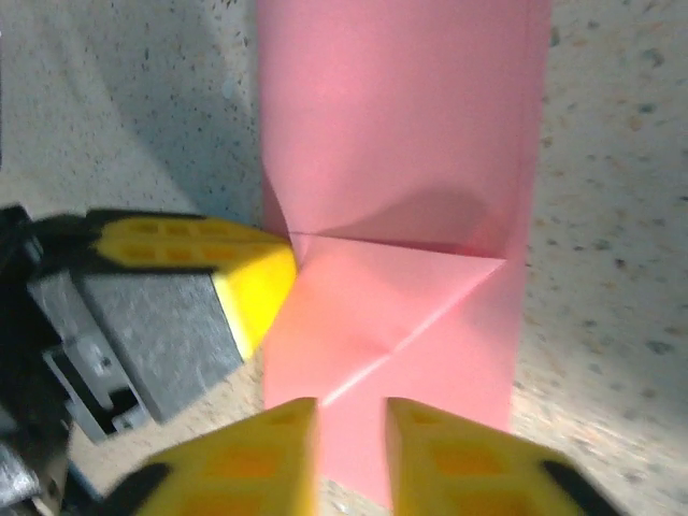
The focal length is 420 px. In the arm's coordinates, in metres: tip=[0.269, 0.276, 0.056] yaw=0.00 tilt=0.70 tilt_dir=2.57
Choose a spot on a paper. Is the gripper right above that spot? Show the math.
Paper: pixel (400, 106)
Going straight down, the gripper lands at: (439, 359)
Gap right in the picture ≈ -0.012 m
Gap up in the picture ≈ 0.078 m
Picture right, in the arm's axes = (cos(yaw), sin(yaw)) = (cos(0.00), sin(0.00)) = (1.000, 0.000)
Picture up, in the arm's axes = (-sin(yaw), cos(yaw)) = (0.000, 1.000)
Move = gap right · picture right + gap up · picture up = -0.012 · (1.000, 0.000) + 0.078 · (0.000, 1.000) = (-0.012, 0.078) m
Target = tip + move = (0.269, 0.276) + (-0.012, 0.078) = (0.257, 0.354) m
Length of the move = √((-0.012)² + 0.078²) = 0.079 m
Lined up (within 0.02 m)? 0.079 ≥ 0.02, so no
